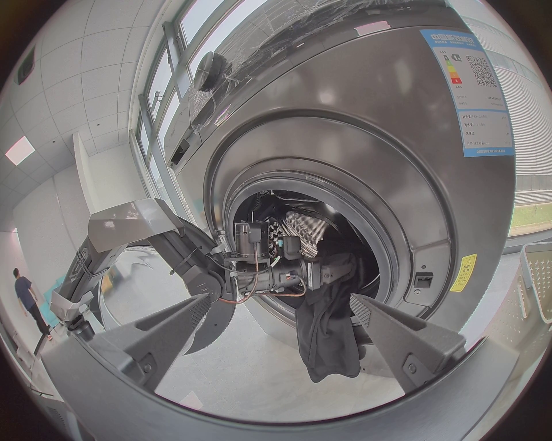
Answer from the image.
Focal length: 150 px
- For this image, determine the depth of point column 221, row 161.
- around 8.8 inches
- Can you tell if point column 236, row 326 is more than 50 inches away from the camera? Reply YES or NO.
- NO
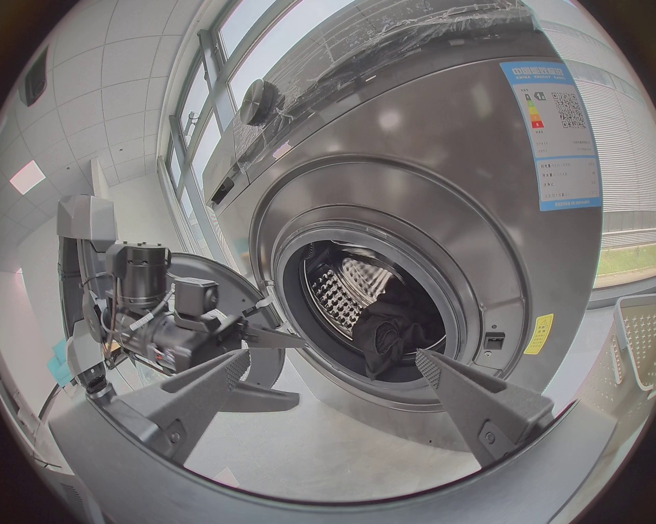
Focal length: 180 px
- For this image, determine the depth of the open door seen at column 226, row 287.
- around 12.7 inches
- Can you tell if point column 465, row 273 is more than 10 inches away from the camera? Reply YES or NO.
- NO
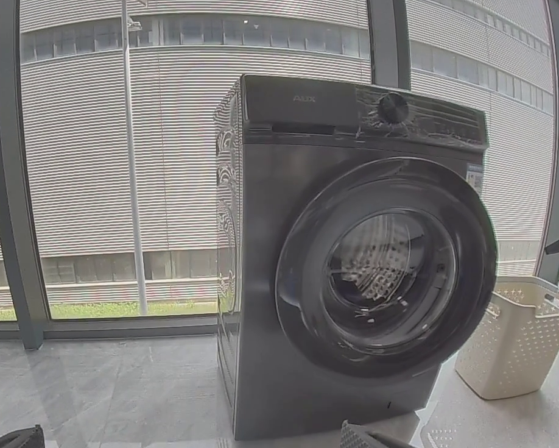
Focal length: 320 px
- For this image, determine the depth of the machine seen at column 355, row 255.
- around 27.0 inches
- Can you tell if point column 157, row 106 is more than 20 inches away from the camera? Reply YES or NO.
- YES
